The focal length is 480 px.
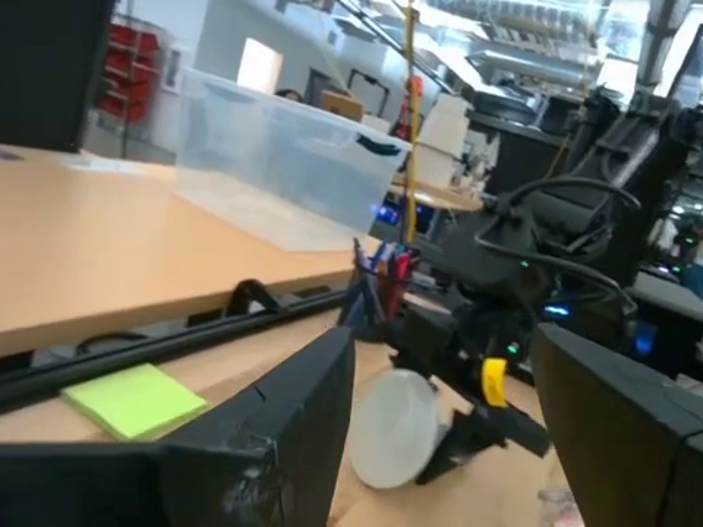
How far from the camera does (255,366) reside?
519mm

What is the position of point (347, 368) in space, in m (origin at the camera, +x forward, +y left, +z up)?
(0.098, 0.001, -0.022)

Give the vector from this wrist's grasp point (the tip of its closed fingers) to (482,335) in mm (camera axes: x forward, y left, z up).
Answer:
(273, -86, -40)

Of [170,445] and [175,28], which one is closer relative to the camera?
[170,445]

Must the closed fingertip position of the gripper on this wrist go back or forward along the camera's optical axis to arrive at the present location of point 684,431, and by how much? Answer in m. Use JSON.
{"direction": "back", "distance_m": 0.051}

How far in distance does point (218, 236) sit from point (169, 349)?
41.1 cm

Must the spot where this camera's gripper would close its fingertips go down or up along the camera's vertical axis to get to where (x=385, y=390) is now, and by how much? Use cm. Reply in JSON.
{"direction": "down", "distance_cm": 9.2}

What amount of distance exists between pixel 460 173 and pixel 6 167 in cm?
178.3

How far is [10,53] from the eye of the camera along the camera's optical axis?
96.9 cm

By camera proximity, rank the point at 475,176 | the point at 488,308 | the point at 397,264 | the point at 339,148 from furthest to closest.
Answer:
the point at 475,176 > the point at 339,148 > the point at 397,264 > the point at 488,308

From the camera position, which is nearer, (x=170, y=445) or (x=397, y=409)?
(x=170, y=445)

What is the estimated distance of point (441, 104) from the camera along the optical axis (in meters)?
2.145

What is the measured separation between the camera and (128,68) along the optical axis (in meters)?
4.825

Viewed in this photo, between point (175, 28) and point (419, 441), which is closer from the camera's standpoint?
point (419, 441)

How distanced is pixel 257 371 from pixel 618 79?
4.089 meters

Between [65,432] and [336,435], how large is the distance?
1.154 feet

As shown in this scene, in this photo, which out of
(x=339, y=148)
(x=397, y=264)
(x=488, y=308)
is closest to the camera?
(x=488, y=308)

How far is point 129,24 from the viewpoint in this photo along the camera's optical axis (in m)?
4.747

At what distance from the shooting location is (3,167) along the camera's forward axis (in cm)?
87.5

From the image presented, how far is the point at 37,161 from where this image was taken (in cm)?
99.7

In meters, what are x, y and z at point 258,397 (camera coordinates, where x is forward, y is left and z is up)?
(0.070, 0.013, -0.019)

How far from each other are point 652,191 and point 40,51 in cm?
112.6

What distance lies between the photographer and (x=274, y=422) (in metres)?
0.064

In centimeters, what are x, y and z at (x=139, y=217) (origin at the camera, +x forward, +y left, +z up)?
(83.8, 35.4, 7.8)

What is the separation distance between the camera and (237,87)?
896mm

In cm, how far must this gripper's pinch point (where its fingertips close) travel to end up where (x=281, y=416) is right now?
5.2

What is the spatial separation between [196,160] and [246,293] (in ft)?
1.540
